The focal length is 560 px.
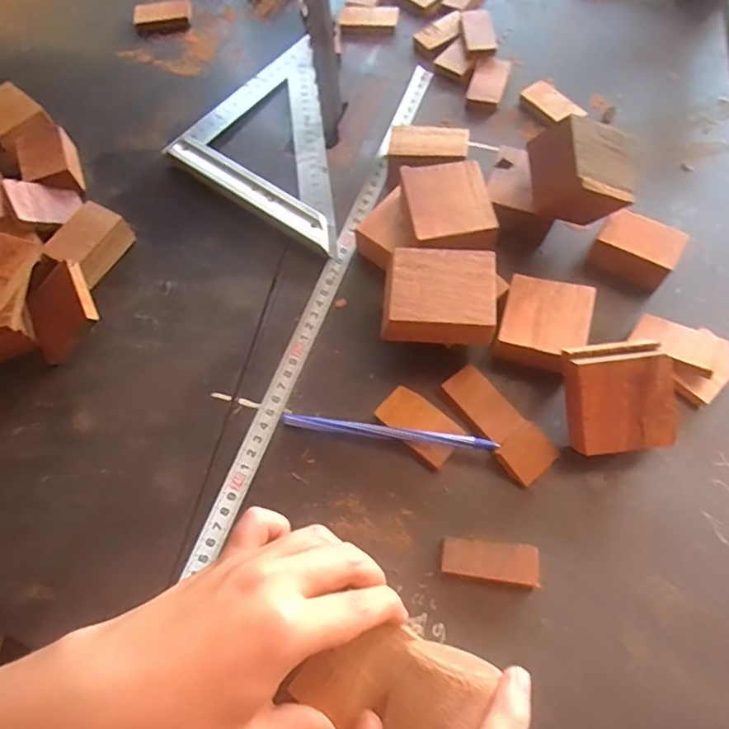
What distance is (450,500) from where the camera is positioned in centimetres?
34.6

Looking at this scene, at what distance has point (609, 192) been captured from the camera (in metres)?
0.368

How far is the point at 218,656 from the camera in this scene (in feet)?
0.772

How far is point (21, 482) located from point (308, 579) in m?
0.227

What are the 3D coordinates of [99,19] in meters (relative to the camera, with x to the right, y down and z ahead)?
(-0.266, -0.346, 0.558)

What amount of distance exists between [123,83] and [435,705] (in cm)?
55.7

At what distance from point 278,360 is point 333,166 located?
0.594 feet

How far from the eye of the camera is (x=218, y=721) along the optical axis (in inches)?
9.14

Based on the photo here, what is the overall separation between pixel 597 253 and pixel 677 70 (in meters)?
0.235

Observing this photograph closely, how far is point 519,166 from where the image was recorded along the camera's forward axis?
0.418 m

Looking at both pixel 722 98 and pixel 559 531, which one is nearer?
pixel 559 531

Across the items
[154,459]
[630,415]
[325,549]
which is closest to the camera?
[325,549]

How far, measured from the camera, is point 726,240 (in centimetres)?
41.6

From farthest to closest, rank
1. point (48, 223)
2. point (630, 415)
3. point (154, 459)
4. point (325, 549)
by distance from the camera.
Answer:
1. point (48, 223)
2. point (154, 459)
3. point (630, 415)
4. point (325, 549)

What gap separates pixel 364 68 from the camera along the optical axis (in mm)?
514

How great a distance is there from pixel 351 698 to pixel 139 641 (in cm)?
11.0

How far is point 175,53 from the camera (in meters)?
0.540

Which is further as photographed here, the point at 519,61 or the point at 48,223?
the point at 519,61

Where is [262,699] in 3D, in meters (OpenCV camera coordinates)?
(-0.044, 0.146, 0.243)

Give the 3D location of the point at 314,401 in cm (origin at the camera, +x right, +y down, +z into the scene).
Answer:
(-3.4, 2.5, 38.4)

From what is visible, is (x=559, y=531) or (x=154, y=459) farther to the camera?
(x=154, y=459)

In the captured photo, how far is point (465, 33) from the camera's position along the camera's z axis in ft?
1.668

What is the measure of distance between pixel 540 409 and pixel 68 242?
0.366 m
